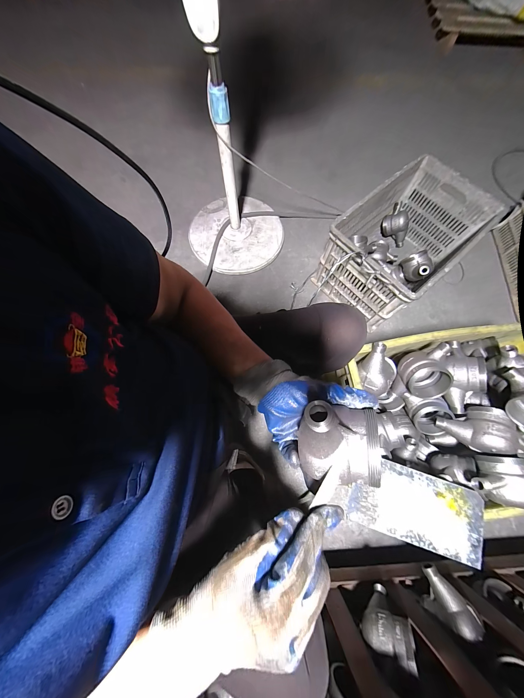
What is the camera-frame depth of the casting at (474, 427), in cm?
47.6
